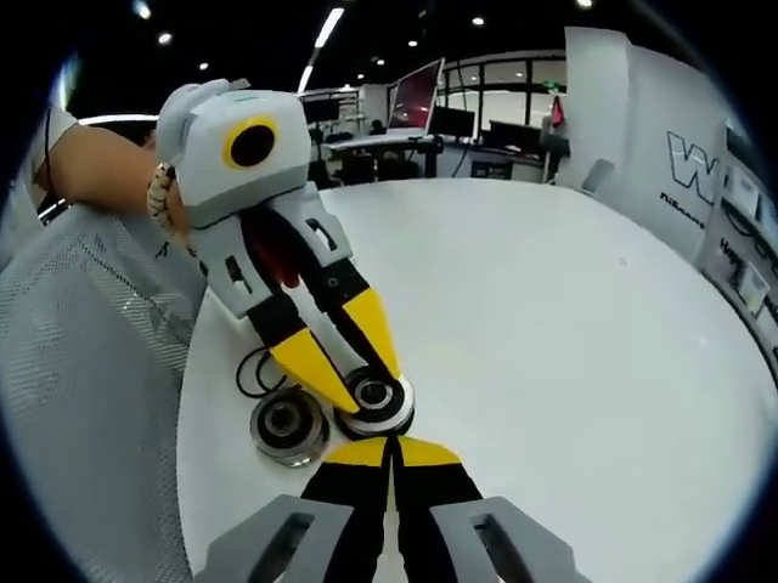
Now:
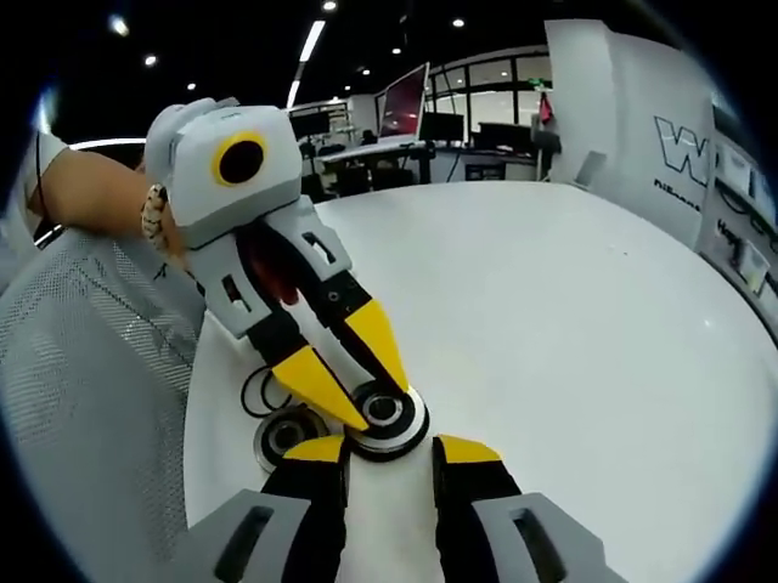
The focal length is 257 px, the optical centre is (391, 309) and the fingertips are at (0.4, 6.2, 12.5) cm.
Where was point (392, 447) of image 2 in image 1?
[381, 430]
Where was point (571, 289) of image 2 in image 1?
[568, 293]
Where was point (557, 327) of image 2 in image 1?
[551, 328]
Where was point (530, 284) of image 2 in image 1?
[527, 285]
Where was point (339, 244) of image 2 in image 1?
[341, 232]
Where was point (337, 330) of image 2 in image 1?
[334, 316]
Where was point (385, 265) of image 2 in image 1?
[385, 255]
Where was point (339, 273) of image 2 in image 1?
[340, 261]
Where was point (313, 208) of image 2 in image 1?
[317, 194]
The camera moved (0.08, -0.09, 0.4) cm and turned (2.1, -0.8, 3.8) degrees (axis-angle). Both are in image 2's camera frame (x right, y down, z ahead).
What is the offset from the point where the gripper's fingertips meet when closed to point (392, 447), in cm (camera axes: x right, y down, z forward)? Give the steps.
Match in image 1: (381, 430)
Lens distortion: small
Corrected for the turn = (381, 430) rotated by (-2.1, 0.8, -3.8) degrees = (393, 442)
Shift in y = 442 - 447 = -5 px, too small to triangulate
Depth ≈ 10.7 cm
Right of the camera ≈ 0.0 cm
Down from the camera ≈ 6.4 cm
Offset = (right, down, depth) - fingertips = (0.0, 6.4, 10.7) - (0.4, 6.2, 12.5) = (-0.4, 0.2, -1.8) cm
If I closed now, would that point be between the fingertips? yes
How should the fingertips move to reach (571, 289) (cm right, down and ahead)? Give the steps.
Match in image 1: (568, 293)
Lens distortion: too large to triangulate
Depth ≈ 21.8 cm
Right of the camera ≈ 18.6 cm
Down from the camera ≈ -2.1 cm
Offset = (right, down, depth) - fingertips = (18.6, -2.1, 21.8) - (0.4, 6.2, 12.5) = (18.2, -8.3, 9.3) cm
If I closed now, would that point be between the fingertips? no
